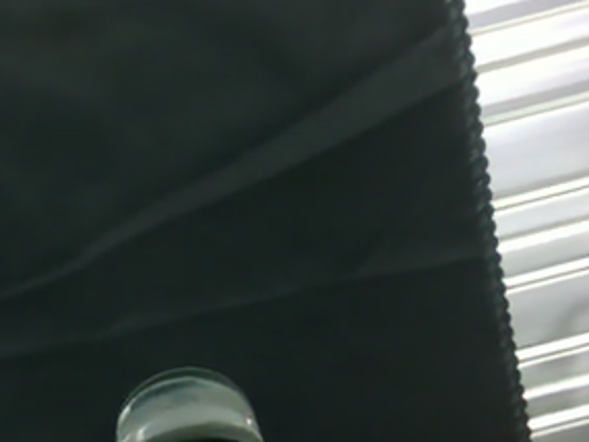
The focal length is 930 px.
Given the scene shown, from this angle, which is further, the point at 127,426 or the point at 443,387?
the point at 443,387

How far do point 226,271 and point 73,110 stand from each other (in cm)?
9.9

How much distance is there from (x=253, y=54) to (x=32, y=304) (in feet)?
0.473

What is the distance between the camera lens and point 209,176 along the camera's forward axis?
397mm

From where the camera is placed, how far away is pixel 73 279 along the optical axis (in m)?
0.399

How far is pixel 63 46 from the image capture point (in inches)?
14.34

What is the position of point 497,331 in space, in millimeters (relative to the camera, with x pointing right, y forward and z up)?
(93, 456, -52)

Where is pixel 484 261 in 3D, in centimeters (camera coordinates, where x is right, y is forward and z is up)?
(8.5, 44.1, -1.8)

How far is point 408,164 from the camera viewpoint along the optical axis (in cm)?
41.5

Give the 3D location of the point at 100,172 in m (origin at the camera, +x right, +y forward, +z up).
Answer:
(-0.081, 0.385, 0.020)

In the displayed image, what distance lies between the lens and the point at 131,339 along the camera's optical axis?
41.5 cm

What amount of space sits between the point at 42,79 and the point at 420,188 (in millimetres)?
170

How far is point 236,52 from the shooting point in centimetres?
38.1

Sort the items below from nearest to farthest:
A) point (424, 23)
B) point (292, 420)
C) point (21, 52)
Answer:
point (21, 52) → point (424, 23) → point (292, 420)

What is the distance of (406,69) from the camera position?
40.0cm

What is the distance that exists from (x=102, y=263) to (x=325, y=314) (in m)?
0.105

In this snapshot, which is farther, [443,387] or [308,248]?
[443,387]

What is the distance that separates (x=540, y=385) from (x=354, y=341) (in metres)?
0.098

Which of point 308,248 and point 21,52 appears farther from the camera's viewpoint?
point 308,248

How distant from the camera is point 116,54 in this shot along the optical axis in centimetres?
37.0

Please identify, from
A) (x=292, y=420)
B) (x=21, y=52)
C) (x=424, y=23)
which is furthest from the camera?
(x=292, y=420)

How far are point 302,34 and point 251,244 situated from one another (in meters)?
0.094

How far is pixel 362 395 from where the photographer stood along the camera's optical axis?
0.452 m
